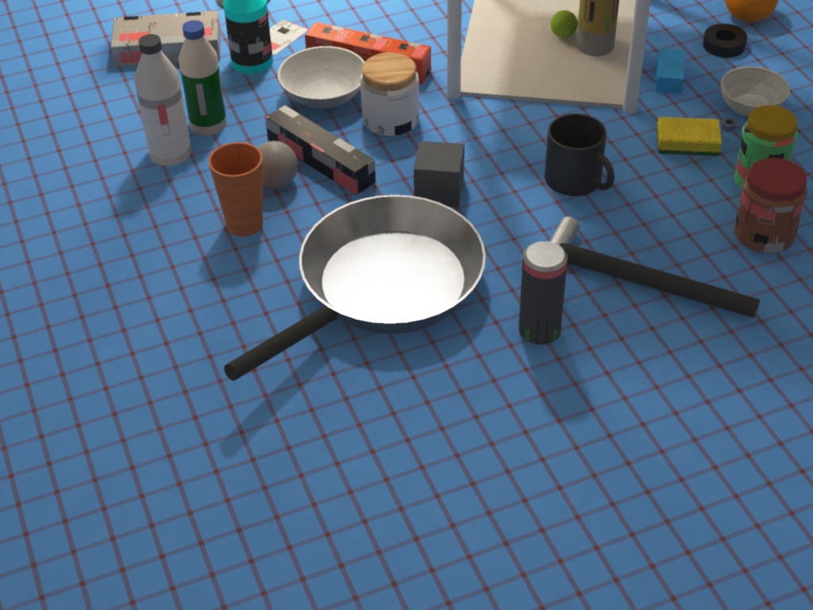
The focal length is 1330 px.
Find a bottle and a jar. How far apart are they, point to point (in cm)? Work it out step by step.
Bottle: pixel (202, 81), depth ≈ 189.7 cm
Jar: pixel (390, 94), depth ≈ 189.5 cm
Offset in the image plane ≈ 27.0 cm
Depth offset = 189.7 - 189.5 = 0.2 cm
Distance = √(offset in the image plane² + depth offset²) = √(27.0² + 0.2²) = 27.0 cm
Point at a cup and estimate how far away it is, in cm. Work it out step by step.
Location: (239, 186)
Opposite edges: (235, 142), (235, 234)
Size in the image = 234 - 142 = 92 px
True size ≈ 12.5 cm
Depth = focal length × true size / size in the image = 1330 × 12.5 / 92 = 180.7 cm
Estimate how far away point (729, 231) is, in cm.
179.5
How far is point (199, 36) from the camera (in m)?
1.862
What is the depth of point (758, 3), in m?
2.091
